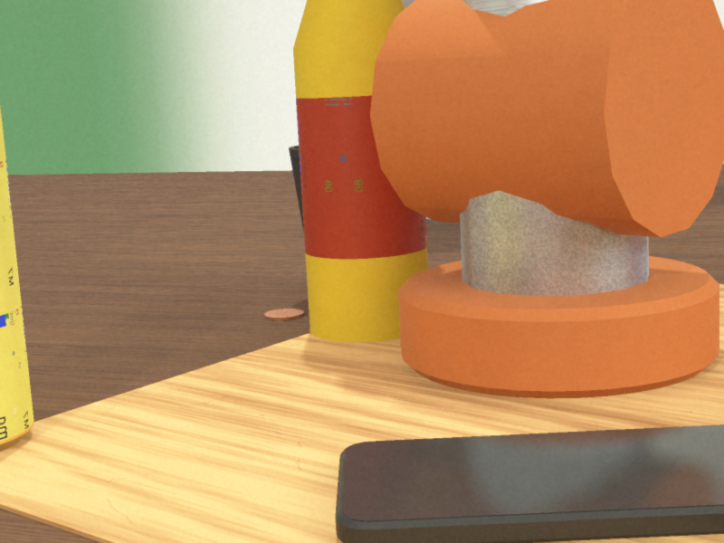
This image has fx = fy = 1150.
<question>Tell me: the spot at pixel x=1, y=478 or the spot at pixel x=375, y=214, which is nearer the camera? Answer in JSON.</question>
<answer>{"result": "spot at pixel x=1, y=478"}</answer>
<question>I'd like the distance from the camera to the spot at pixel x=695, y=524. Use centimetres. Roughly is fine. Answer in JSON.</question>
<answer>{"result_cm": 31}</answer>
<question>Q: distance between the coin at x=284, y=314 and the spot at pixel x=262, y=395? Use centimetres. Roughly is fine. Answer in JSON.</question>
<answer>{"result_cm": 15}</answer>
<question>Work out how far the coin at x=284, y=314 is from the camera's viewpoint. Use centimetres. Roughly is fine. Answer in JSON.</question>
<answer>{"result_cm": 61}</answer>
<question>nearer the camera? the spot at pixel x=262, y=395 or the spot at pixel x=94, y=201
Answer in JSON.</question>
<answer>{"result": "spot at pixel x=262, y=395"}</answer>
<question>The spot at pixel x=538, y=326 — depth? Use centimetres. Roughly is fine. Answer in JSON.</question>
<answer>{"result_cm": 43}</answer>
